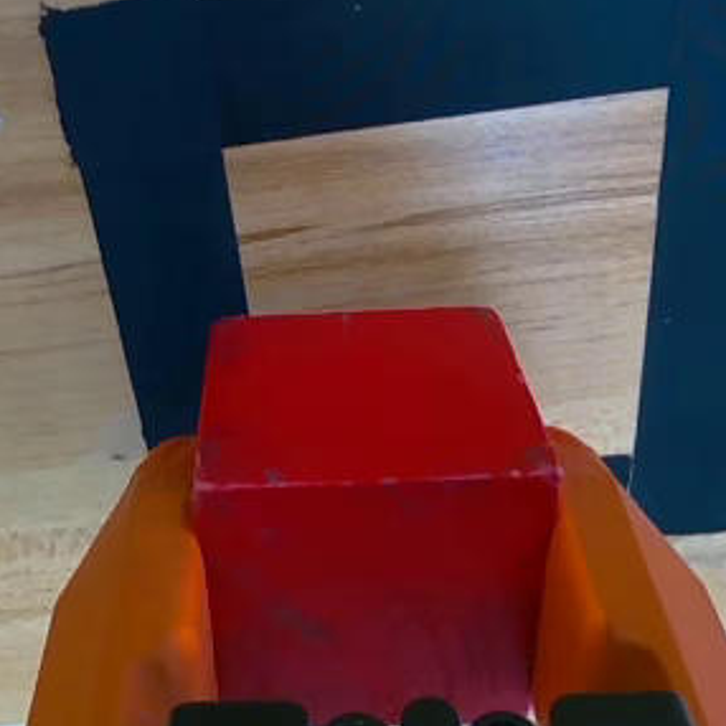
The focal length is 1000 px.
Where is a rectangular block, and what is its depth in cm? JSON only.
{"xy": [379, 475], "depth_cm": 10.7}
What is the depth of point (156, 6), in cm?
12.8
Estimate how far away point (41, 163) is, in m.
0.138
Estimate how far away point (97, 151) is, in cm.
13.7
